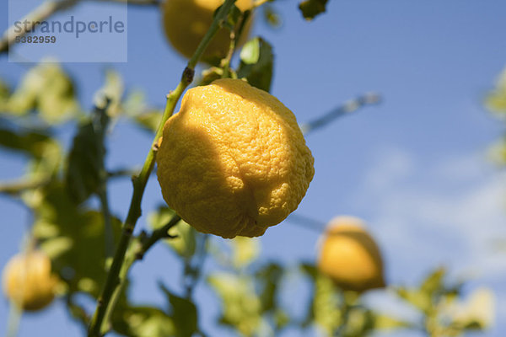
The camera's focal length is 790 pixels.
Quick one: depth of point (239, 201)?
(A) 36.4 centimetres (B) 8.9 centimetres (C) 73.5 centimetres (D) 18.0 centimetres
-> A
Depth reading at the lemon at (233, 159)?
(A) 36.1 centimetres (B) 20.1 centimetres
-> A
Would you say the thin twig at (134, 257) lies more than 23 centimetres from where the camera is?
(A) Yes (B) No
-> A
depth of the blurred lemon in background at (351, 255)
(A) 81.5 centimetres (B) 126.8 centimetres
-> A
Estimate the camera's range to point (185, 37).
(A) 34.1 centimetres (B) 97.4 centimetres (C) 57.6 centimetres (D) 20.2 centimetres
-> C
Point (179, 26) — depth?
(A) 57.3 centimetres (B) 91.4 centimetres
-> A
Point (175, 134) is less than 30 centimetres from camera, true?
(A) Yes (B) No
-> B
